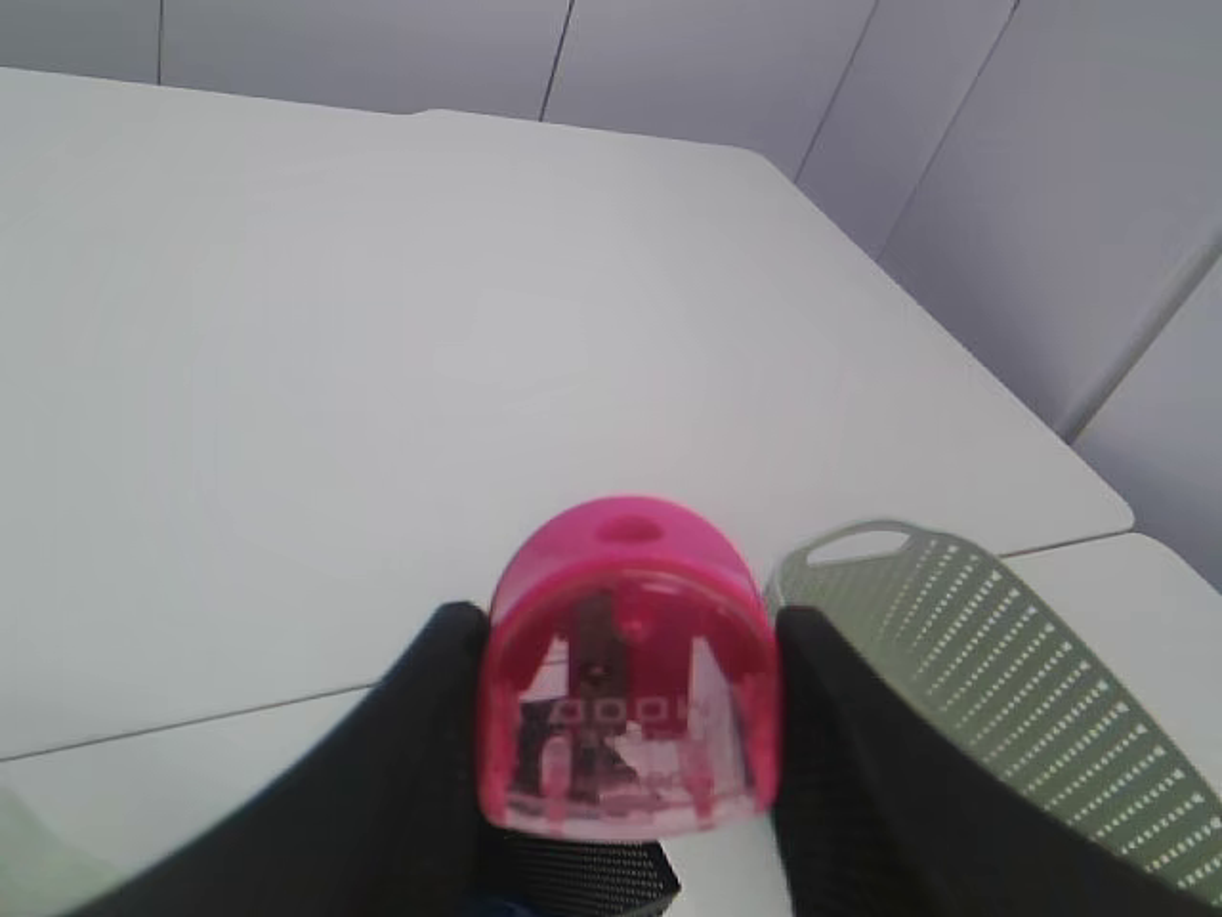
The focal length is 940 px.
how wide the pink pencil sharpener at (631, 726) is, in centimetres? 3.3 cm
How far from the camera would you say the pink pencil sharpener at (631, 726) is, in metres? 0.108 m
